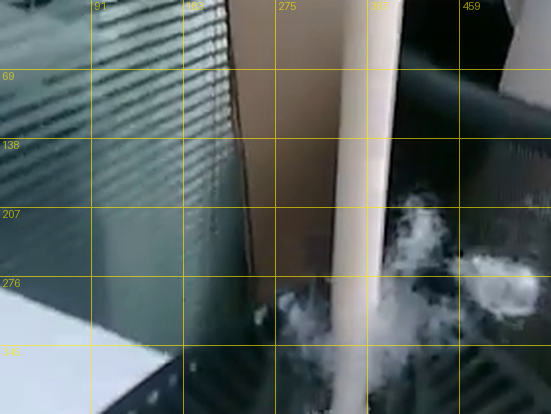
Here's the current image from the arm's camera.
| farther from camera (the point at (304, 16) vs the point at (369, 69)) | The point at (304, 16) |
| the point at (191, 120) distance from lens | 1219 millimetres |
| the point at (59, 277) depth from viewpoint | 1104 millimetres |
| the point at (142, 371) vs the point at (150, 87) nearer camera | The point at (142, 371) |
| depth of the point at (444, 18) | 1631 millimetres |
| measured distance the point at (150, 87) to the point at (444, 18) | 707 millimetres |
